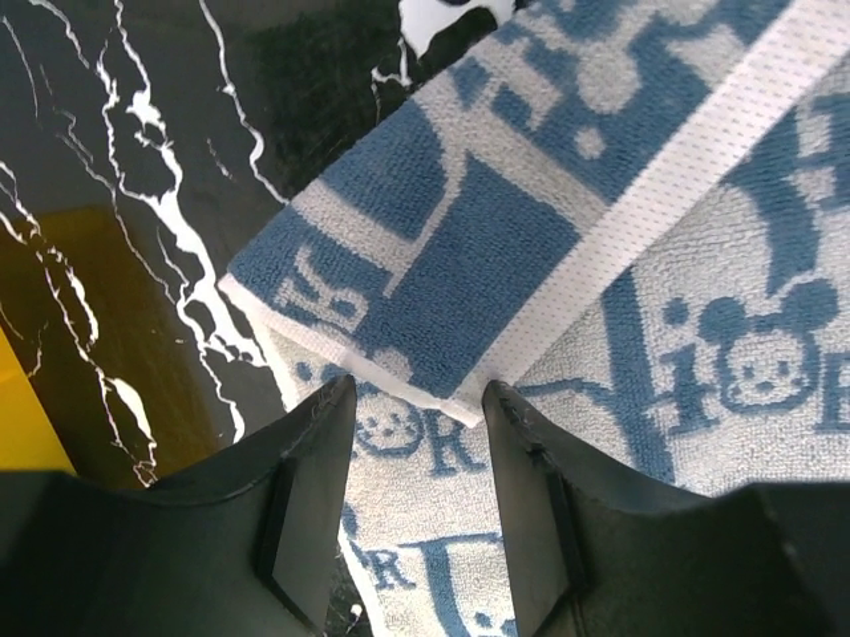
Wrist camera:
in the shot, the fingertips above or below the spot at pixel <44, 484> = above
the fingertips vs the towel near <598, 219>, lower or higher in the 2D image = lower
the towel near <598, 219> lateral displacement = right: 43mm
